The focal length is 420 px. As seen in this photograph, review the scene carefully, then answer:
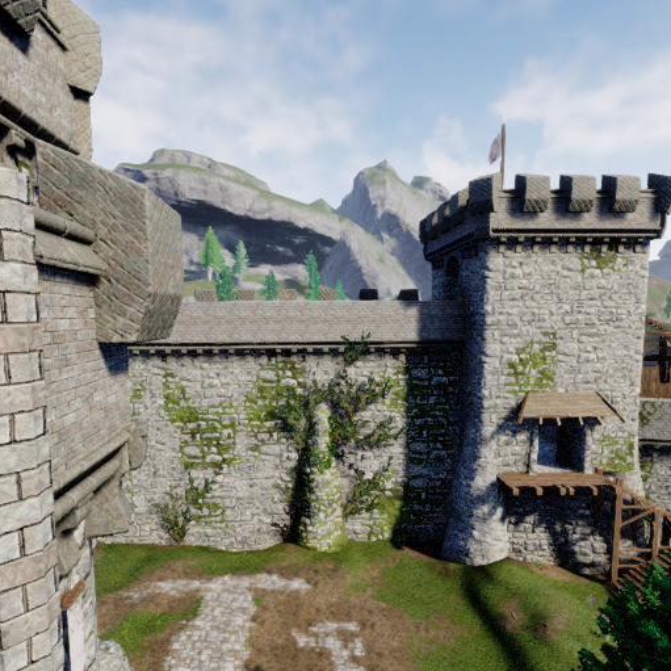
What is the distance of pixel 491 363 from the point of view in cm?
2515

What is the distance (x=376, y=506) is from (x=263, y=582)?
8.84 meters

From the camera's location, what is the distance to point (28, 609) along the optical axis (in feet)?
11.0

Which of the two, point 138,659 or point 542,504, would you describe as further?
point 542,504

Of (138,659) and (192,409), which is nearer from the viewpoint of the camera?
(138,659)

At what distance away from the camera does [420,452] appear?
92.3ft

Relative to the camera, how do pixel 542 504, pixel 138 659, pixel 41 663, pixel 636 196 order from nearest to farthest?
pixel 41 663 < pixel 138 659 < pixel 636 196 < pixel 542 504

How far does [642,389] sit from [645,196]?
40.5ft

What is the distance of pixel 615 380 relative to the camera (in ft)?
84.6

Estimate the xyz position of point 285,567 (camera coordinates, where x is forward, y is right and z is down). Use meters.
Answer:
(24.34, -3.01, 13.98)

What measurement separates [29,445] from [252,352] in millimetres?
23762

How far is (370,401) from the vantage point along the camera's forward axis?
89.6 ft

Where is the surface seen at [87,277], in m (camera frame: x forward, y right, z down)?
(4.65, -2.80, -0.64)

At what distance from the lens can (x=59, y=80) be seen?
10.4 metres

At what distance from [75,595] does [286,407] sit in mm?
22930

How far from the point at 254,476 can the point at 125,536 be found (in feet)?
31.2

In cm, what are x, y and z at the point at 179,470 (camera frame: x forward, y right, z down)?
(2687, -1035, 900)

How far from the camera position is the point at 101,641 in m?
12.2

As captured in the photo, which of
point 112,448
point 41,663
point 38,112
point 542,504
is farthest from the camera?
point 542,504

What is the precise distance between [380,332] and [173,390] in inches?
544

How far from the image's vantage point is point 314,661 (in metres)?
18.3

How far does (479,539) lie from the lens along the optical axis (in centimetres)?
2505

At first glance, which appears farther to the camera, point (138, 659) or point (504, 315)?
point (504, 315)
